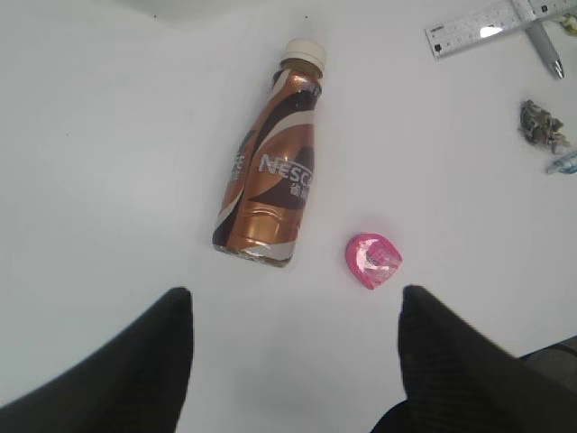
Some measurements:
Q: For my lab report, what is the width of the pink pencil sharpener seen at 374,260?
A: 3.8 cm
